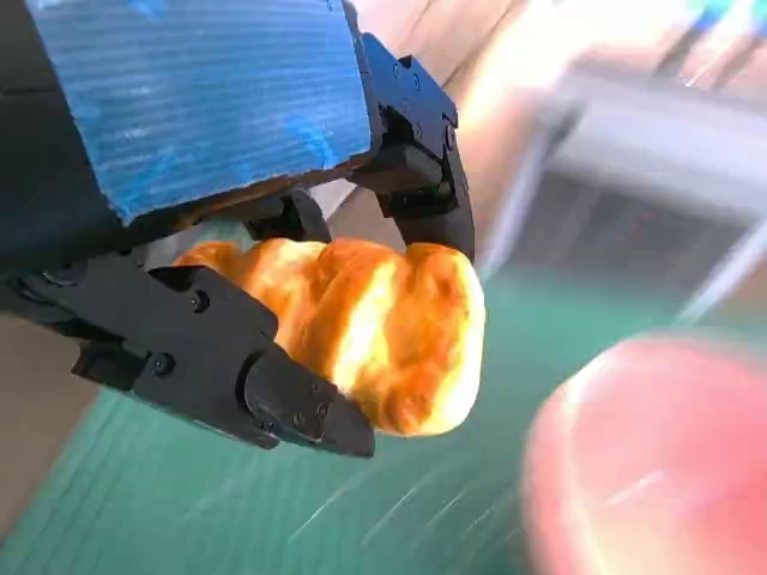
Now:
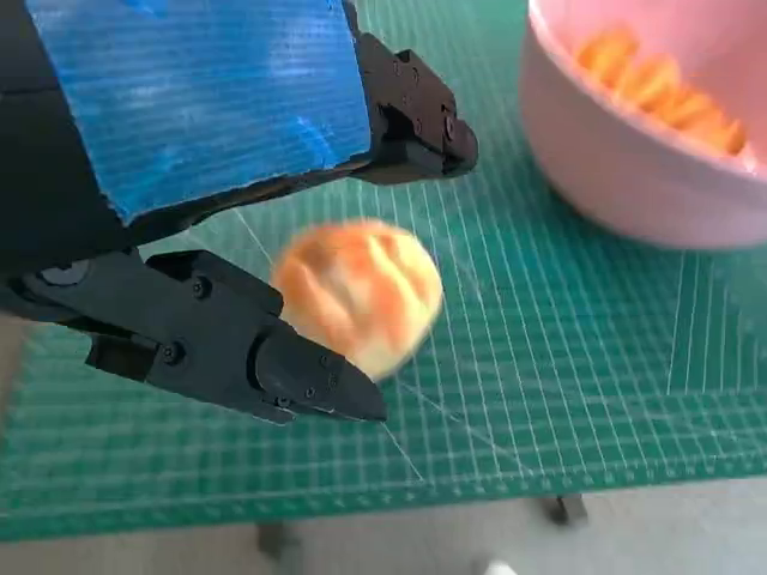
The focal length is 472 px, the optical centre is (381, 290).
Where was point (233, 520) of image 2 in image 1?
out of view
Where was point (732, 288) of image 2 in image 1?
out of view
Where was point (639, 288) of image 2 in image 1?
out of view
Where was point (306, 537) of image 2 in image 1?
out of view
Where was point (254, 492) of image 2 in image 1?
out of view
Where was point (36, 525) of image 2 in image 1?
out of view
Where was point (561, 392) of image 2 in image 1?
out of view
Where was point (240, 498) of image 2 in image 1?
out of view
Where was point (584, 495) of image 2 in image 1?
out of view
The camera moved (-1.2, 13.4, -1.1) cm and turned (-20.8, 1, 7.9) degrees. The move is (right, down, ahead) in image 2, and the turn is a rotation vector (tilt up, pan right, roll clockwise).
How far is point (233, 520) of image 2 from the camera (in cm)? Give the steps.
Match in image 1: out of view, so can't triangulate
Depth ~ 17.6 cm
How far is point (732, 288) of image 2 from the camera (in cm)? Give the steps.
Match in image 1: out of view, so can't triangulate
Depth ~ 26.7 cm
